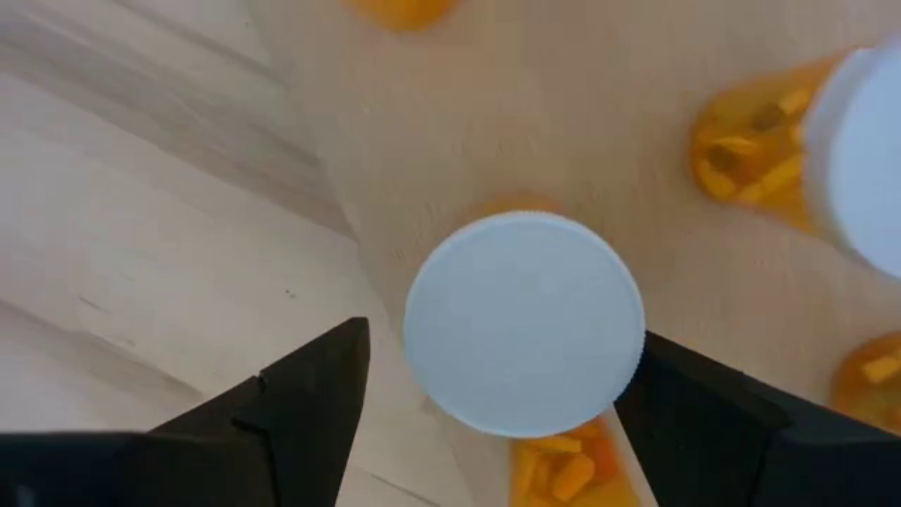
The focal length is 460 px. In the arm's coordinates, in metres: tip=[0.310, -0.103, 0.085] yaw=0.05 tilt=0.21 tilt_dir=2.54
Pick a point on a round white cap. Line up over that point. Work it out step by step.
Round white cap: at (524, 323)
Going straight down, the gripper lands at: (489, 333)
Error right in the image ≈ 0.008 m
Error up in the image ≈ 0.014 m
Image right, in the arm's axes = (cos(yaw), sin(yaw)) = (cos(0.05), sin(0.05)) = (0.999, 0.050)
Image up, in the arm's axes = (-sin(yaw), cos(yaw)) = (-0.050, 0.999)
Move = error right × image right + error up × image up = 0.008 × (0.999, 0.050) + 0.014 × (-0.050, 0.999) = (0.007, 0.014) m
Target = tip + move = (0.310, -0.103) + (0.007, 0.014) = (0.317, -0.089) m
Distance to move = √(0.007² + 0.014²) = 0.016 m
Lined up before moving (within 0.02 m)? 0.016 < 0.02, so yes
